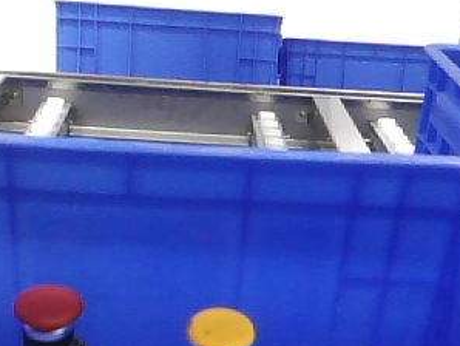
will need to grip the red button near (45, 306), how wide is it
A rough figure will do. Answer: 4 cm
